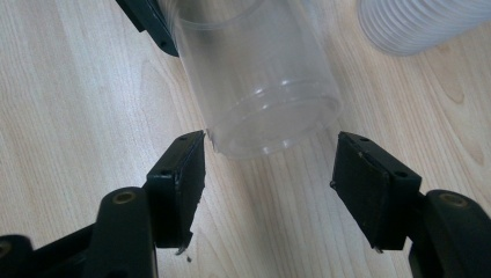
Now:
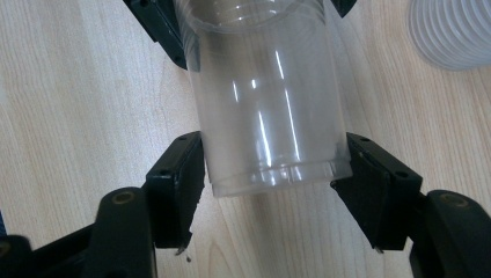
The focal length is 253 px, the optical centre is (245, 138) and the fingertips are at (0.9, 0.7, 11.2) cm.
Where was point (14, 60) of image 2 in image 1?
[3, 76]
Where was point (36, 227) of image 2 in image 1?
[28, 231]
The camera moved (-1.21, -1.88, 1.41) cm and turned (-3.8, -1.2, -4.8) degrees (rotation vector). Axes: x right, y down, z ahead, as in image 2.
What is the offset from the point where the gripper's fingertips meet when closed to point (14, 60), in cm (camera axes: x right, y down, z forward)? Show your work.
In image 1: (3, 76)
Lens distortion: small
Without the rotation = (3, 76) rotated by (3.8, 1.2, 4.8) degrees = (15, 39)
Shift in y = 39 - 60 = -21 px
Pixels from centre = 39 - 138 = -99 px
Depth = (focal length * move down - pixels from centre * move ahead) / shift = (253 * (-1.88) - (-99) * 1.41) / (-21) = (-475.64 - (-139.59)) / (-21) = -336.05 / (-21) = 16.0 cm
Right of the camera = (x - centre x) * depth / focal length = (14 - 245) * 16.0 / 253 = -14.6 cm
Down from the camera = (y - centre y) * depth / focal length = (60 - 138) * 16.0 / 253 = -4.9 cm
Offset = (right, down, depth) - fingertips = (-14.6, -4.9, 16.0) - (0.9, 0.7, 11.2) = (-15.5, -5.6, 4.8) cm
Would the fingertips close on that exact spot? no
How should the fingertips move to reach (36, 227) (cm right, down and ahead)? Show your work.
In image 1: (28, 231)
Lens distortion: small
Without the rotation = (28, 231) rotated by (3.8, 1.2, 4.8) degrees = (35, 194)
Shift in y = 194 - 227 = -33 px
Pixels from centre = 194 - 138 = 56 px
Depth = (focal length * move down - pixels from centre * move ahead) / shift = (253 * (-1.88) - 56 * 1.41) / (-33) = (-475.64 - 78.96) / (-33) = -554.6 / (-33) = 16.8 cm
Right of the camera ≈ -14.0 cm
Down from the camera ≈ 6.0 cm
Offset = (right, down, depth) - fingertips = (-14.0, 6.0, 16.8) - (0.9, 0.7, 11.2) = (-14.9, 5.3, 5.6) cm
Would the fingertips close on that exact spot? no
